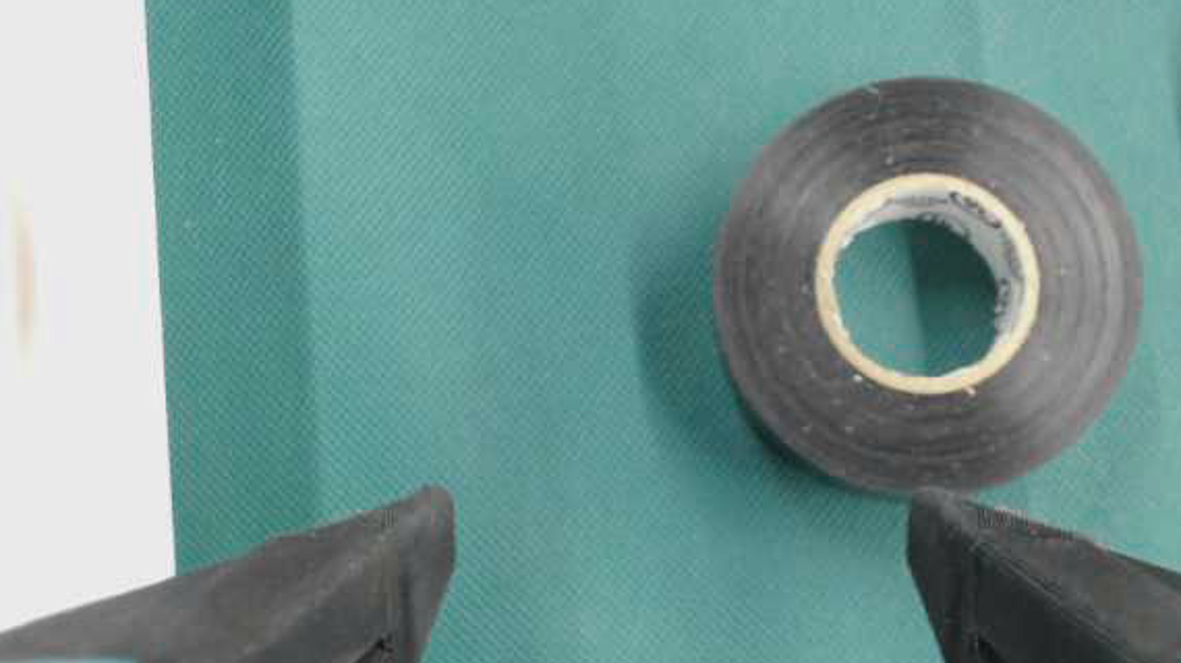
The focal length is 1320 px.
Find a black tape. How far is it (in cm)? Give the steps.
Position in the image: (1043, 212)
Edge pixels: (715, 284), (1140, 284)
Size in pixels = 1140 - 715 = 425 px
True size ≈ 6.9 cm
Depth = focal length * true size / size in pixels = 1320 * 6.9 / 425 = 21.4 cm
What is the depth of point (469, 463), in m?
0.231
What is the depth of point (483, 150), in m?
0.236
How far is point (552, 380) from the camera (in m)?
0.232
